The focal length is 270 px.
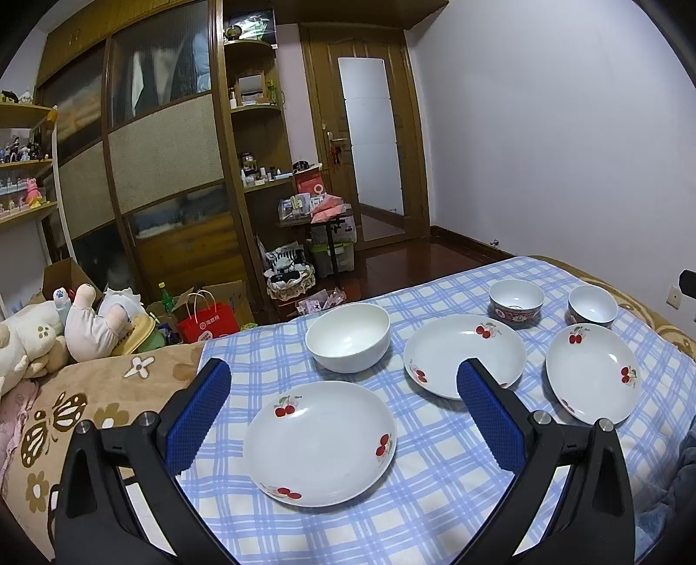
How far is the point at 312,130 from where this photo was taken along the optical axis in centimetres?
175.1

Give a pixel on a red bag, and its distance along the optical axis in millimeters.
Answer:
[209, 324], 956 millimeters

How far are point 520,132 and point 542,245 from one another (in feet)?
2.285

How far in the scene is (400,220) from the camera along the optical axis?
230.0 centimetres

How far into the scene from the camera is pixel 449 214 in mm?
2120

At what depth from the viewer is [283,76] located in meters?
1.508

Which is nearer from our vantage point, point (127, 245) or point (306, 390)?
point (306, 390)

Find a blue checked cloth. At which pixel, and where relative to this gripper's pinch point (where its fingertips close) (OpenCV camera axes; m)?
(435,478), offset (0.098, 0.177, 0.090)

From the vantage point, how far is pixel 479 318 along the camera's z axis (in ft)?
1.373

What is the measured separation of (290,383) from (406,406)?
18.4 centimetres

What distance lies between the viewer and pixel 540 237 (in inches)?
50.75

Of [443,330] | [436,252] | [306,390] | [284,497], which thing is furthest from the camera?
[436,252]

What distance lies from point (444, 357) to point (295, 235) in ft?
4.784

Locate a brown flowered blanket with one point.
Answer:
(86, 412)

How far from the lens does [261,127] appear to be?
1.342m

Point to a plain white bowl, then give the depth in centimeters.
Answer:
(348, 336), 46.3 centimeters

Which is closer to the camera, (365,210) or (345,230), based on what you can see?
(345,230)

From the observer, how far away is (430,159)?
6.889 ft

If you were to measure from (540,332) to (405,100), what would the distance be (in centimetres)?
220.8

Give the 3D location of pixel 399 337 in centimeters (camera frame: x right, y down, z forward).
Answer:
(9.5, 9.4, 45.6)

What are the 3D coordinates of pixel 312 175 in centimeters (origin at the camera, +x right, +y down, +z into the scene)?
(-22.0, -73.7, 173.0)
